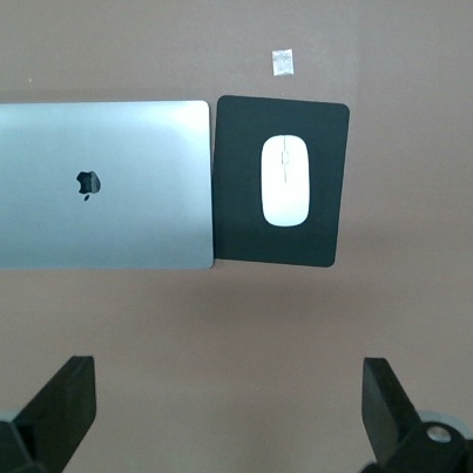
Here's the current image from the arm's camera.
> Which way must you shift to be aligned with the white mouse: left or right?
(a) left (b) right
(b)
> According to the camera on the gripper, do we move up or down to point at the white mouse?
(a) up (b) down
(a)
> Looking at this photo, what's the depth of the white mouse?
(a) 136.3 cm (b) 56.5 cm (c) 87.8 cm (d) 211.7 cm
(b)
